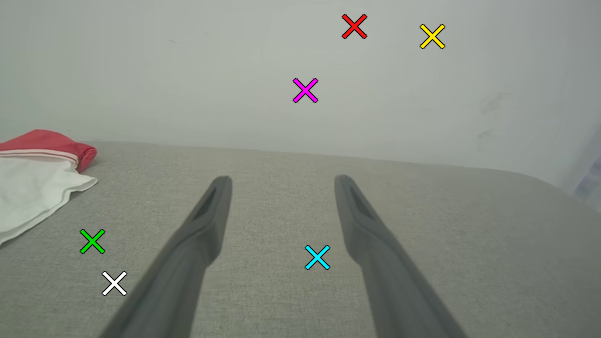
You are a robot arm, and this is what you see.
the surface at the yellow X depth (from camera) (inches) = 24.0
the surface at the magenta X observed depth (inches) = 24.9
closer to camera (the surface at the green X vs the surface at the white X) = surface at the white X
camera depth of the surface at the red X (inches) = 22.7
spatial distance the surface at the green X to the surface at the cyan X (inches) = 8.7
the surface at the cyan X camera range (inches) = 10.4
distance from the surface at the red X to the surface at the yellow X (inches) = 7.6
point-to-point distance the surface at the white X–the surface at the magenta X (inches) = 21.1
